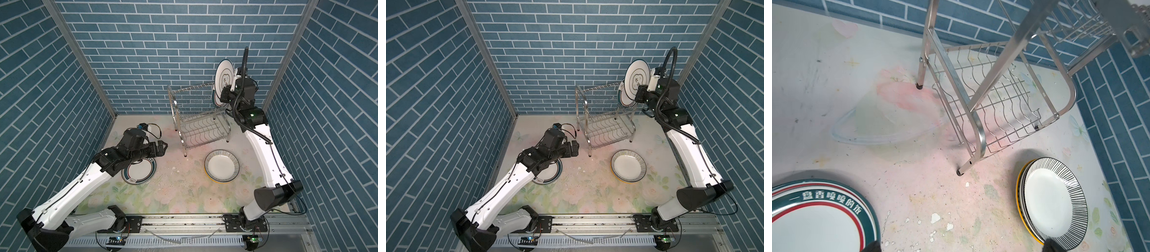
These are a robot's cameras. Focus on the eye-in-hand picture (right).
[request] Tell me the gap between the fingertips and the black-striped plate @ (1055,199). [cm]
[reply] 42.5 cm
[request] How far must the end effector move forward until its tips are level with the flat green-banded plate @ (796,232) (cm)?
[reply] 10.4 cm
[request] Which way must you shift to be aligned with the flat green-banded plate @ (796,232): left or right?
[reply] left
